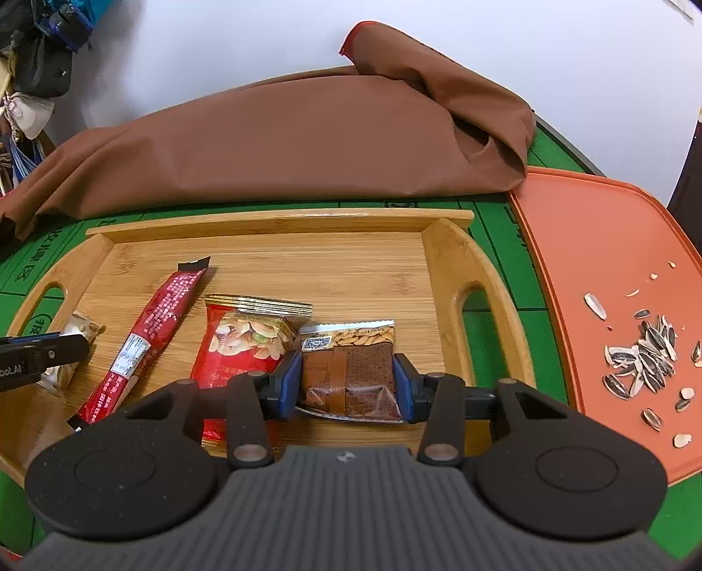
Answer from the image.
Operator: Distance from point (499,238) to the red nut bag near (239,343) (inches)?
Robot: Around 9.2 in.
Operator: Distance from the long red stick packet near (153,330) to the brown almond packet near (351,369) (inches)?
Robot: Around 5.4 in.
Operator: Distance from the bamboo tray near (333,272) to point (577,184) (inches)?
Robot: Around 13.2 in.
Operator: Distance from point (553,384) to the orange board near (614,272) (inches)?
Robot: Around 5.7 in.
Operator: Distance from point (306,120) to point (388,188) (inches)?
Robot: Around 5.1 in.
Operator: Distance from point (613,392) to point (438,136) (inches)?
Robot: Around 11.5 in.
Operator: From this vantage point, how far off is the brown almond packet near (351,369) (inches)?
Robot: Roughly 5.2 in from the viewpoint.
